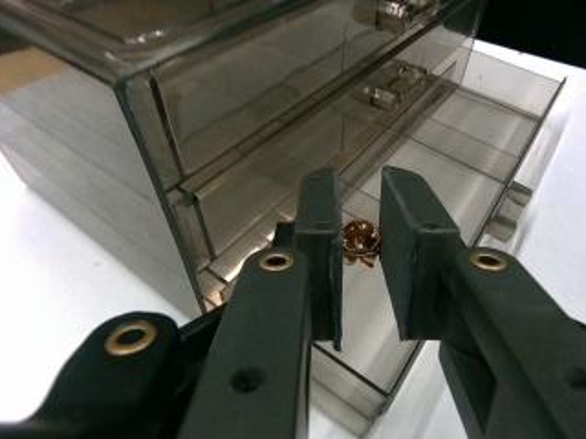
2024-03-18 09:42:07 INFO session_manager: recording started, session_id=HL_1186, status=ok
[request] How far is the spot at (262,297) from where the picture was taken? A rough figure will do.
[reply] 7 centimetres
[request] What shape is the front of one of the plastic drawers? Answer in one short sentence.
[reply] It is a long rectangle.
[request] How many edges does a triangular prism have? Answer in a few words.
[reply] Nine edges
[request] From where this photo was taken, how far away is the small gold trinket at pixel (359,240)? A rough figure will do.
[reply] 10 centimetres
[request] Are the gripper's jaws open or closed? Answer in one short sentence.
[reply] The gripper's jaws are open.
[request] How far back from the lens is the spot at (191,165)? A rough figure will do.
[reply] 10 centimetres
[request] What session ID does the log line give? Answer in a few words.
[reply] HL_1186
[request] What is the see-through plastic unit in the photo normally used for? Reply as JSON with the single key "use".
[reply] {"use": "storing and organising small items"}
